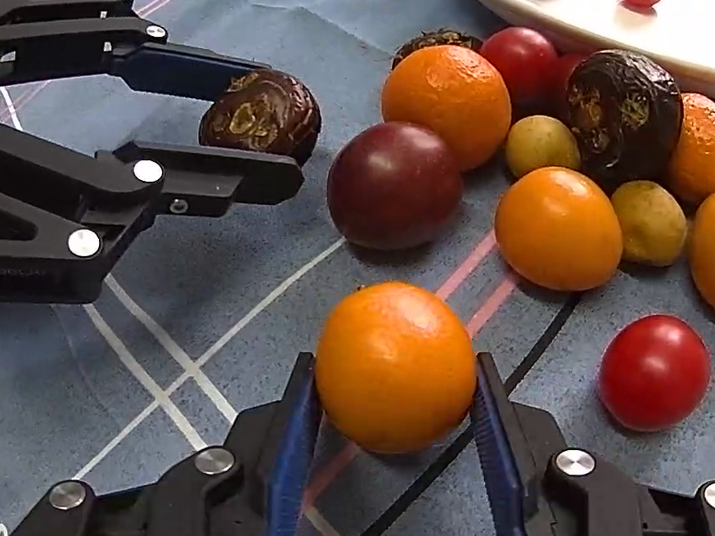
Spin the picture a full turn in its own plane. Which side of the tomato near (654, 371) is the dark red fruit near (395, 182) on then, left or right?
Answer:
Left
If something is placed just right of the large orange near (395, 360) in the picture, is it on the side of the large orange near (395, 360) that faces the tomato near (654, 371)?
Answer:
Yes
